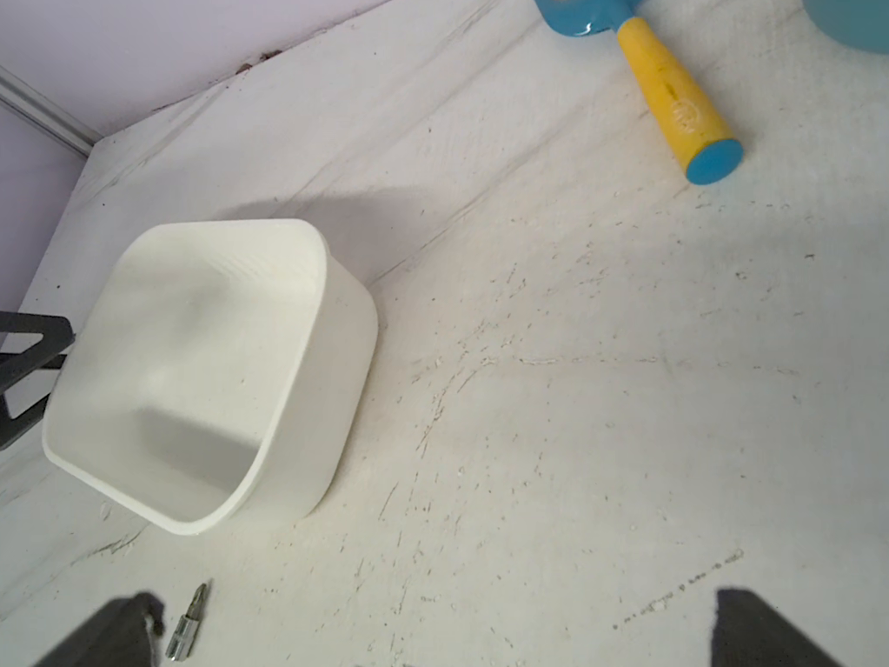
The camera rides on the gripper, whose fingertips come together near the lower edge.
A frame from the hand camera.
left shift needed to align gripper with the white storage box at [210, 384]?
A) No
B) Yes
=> B)
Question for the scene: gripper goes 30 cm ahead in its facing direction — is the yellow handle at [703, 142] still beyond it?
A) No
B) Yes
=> A)
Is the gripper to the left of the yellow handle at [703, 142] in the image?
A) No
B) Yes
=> B)
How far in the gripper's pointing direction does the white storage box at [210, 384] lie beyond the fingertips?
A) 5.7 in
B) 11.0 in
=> B)
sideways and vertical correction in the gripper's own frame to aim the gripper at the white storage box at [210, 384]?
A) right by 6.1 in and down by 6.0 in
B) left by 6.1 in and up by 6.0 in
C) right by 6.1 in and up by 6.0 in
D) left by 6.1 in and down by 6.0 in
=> D)
